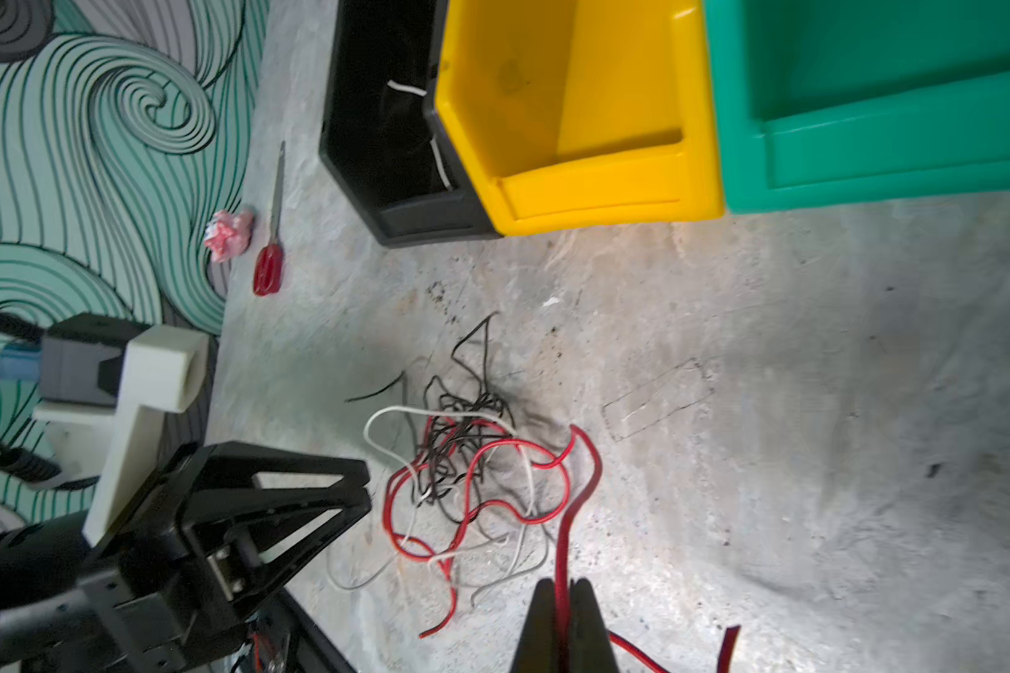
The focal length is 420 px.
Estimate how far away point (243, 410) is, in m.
0.509
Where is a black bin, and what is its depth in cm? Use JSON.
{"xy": [382, 127], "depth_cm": 28.3}
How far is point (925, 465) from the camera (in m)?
0.142
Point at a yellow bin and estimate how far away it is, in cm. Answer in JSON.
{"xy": [575, 88], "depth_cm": 23.9}
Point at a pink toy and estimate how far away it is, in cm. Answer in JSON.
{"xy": [226, 234], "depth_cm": 50.7}
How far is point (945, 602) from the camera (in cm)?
13.6
